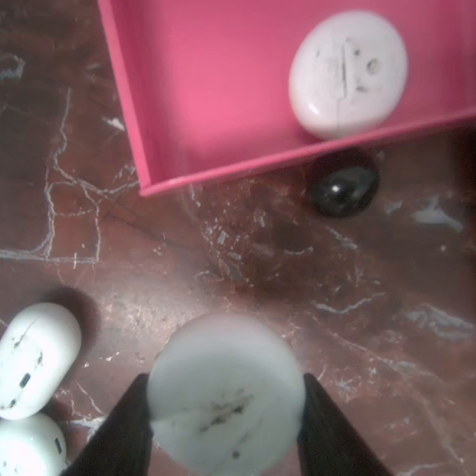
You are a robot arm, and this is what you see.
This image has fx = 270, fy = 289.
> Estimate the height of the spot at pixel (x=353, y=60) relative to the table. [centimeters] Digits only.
3.1
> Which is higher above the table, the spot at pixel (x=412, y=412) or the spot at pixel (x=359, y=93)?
spot at pixel (x=359, y=93)
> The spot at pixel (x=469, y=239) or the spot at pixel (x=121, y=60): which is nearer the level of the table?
spot at pixel (x=469, y=239)
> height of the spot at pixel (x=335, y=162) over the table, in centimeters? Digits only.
3.4
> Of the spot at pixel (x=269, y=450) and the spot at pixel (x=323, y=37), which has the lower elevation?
spot at pixel (x=323, y=37)
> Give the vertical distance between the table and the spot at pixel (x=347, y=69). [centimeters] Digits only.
3.0
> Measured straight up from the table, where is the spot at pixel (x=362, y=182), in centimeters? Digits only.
3.4
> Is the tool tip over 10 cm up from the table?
No
